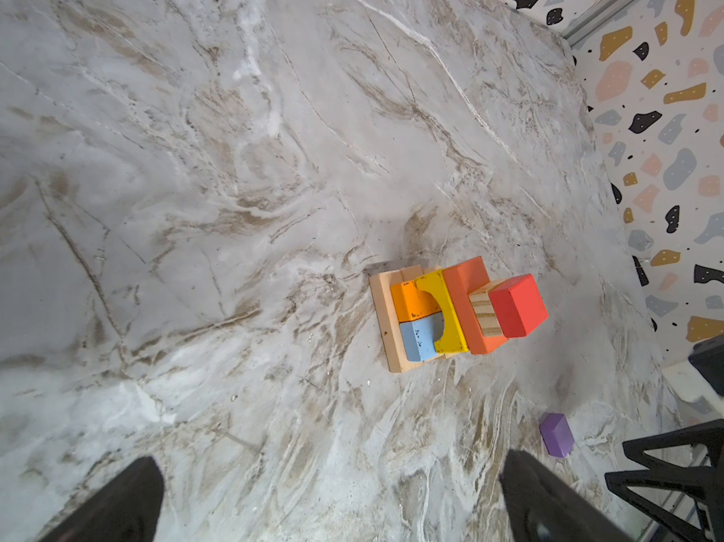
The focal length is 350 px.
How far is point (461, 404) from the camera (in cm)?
31.6
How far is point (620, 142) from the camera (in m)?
0.648
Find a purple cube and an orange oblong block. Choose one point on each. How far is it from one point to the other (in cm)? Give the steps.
Purple cube: at (554, 427), depth: about 35.7 cm
Orange oblong block: at (417, 303), depth: about 27.2 cm
Gap in the image plane: about 20.2 cm
Depth gap = 35.7 - 27.2 = 8.5 cm
Distance = sqrt(gap in the image plane^2 + depth gap^2) = sqrt(20.2^2 + 8.5^2) = 21.9 cm
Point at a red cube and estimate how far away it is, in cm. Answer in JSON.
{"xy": [516, 299], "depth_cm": 21.6}
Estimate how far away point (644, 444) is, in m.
0.323
